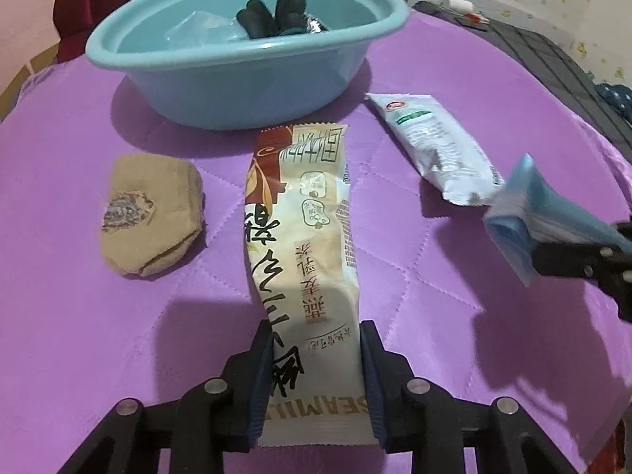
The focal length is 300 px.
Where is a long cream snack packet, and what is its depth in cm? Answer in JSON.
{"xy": [305, 247], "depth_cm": 12.4}
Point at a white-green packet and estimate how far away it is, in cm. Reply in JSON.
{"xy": [437, 144], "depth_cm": 18.9}
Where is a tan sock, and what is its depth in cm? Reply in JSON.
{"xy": [149, 212], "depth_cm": 13.5}
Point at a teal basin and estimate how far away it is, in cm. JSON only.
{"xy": [246, 51], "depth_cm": 11.2}
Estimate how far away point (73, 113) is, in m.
0.22
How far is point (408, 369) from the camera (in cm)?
8.5
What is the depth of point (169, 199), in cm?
13.9
